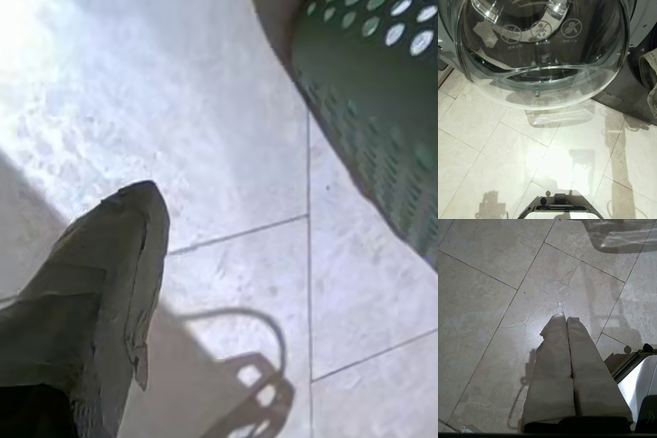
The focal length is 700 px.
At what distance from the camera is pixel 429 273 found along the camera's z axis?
2.535 ft

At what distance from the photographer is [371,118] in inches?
18.04

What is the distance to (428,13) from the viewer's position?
16.39 inches

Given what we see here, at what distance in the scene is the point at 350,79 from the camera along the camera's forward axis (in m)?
0.476
